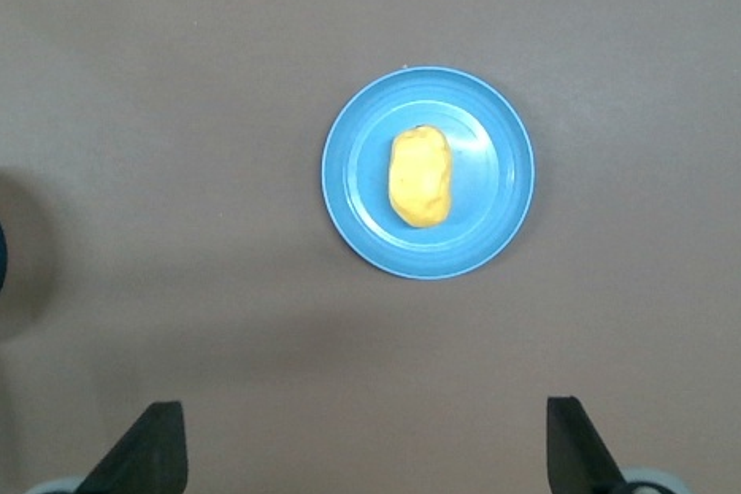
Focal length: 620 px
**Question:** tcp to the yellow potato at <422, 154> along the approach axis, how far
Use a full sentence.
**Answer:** The approach depth from the fingertips to the yellow potato at <422, 154> is about 38.6 cm.

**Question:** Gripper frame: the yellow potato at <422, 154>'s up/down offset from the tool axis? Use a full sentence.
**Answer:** The vertical component of the yellow potato at <422, 154>'s offset from the gripper axis, in the wrist image, is 4.2 cm up.

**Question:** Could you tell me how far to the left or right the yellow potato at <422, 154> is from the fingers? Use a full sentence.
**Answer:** Relative to the jaws, the side-to-side position of the yellow potato at <422, 154> is 2.8 cm to the right.

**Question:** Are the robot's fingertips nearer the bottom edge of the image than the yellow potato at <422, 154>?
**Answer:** Yes.

